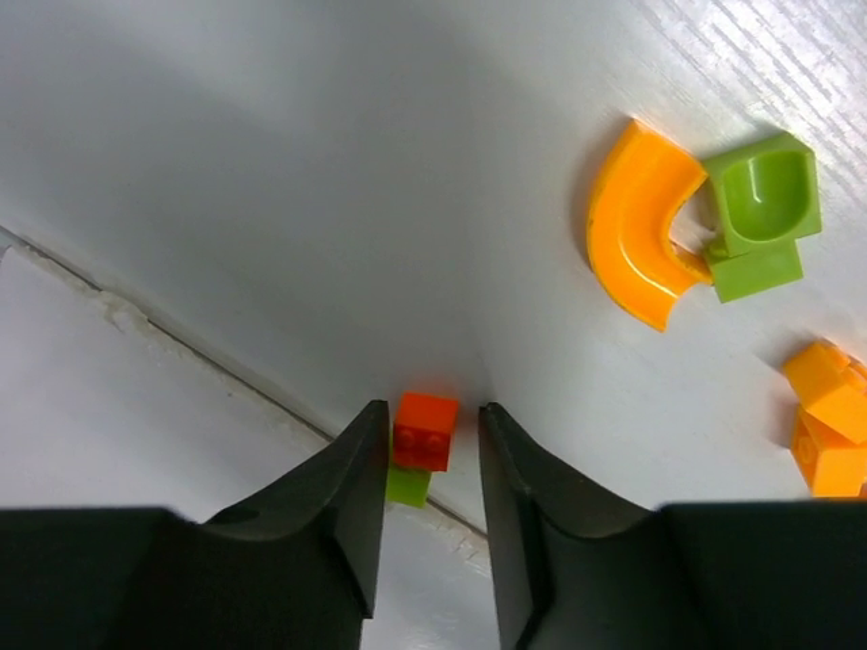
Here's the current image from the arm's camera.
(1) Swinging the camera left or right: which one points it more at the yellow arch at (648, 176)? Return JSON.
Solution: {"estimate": "right"}
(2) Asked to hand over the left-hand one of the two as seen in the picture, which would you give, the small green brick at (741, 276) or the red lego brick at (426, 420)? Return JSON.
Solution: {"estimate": "the red lego brick"}
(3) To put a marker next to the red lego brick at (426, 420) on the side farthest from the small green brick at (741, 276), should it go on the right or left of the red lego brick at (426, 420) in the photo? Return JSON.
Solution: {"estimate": "left"}
